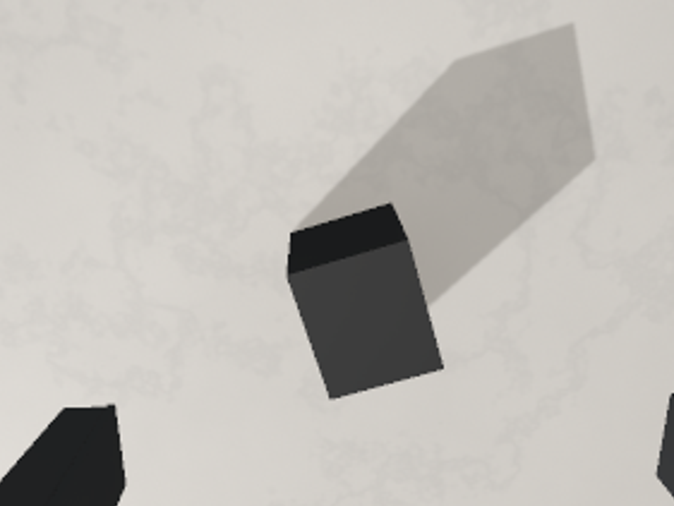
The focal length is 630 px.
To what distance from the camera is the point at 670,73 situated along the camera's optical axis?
151mm

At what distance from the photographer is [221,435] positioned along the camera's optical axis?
18.1 centimetres

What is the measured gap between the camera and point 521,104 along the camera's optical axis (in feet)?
0.498

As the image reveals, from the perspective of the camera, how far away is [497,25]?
0.145 metres

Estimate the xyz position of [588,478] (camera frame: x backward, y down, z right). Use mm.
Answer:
(-190, 68, 76)

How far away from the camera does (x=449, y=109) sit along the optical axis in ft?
0.497

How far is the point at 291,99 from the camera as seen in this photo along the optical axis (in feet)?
0.489

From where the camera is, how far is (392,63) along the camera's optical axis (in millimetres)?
147

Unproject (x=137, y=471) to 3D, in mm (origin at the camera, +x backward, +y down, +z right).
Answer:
(-184, 64, -59)

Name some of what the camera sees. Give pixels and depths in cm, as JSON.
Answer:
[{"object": "block", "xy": [360, 300], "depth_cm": 13.5}]

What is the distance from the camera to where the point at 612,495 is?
193 mm
